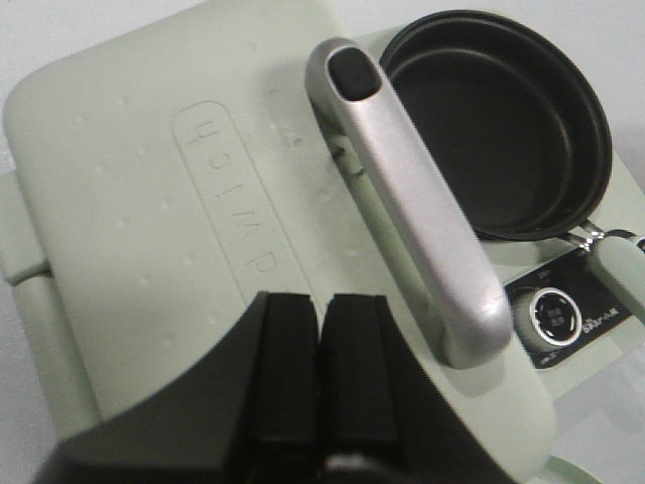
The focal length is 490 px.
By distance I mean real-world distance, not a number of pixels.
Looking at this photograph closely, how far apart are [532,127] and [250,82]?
0.214 meters

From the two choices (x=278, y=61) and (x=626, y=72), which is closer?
(x=278, y=61)

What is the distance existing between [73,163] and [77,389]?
0.096 meters

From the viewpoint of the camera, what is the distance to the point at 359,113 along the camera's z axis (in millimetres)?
197

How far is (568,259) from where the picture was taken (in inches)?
12.12

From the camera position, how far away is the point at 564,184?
13.00 inches

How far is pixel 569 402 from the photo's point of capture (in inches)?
13.45

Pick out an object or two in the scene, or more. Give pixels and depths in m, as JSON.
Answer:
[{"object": "silver handle", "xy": [413, 212], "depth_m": 0.190}]

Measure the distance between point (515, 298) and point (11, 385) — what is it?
28.4 cm

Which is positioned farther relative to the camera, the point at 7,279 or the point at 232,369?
the point at 7,279

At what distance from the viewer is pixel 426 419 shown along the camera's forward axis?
0.075 metres

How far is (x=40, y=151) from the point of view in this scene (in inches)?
8.62

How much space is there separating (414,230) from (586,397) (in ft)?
0.806

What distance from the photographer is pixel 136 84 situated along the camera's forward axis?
0.230 metres

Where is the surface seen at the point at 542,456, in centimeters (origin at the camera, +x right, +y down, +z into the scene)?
(9.1, 9.9, 20.8)

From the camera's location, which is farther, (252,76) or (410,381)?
(252,76)

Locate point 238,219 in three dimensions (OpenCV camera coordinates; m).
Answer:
(-0.038, 0.000, 0.218)

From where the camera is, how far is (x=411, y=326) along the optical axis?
0.696 feet
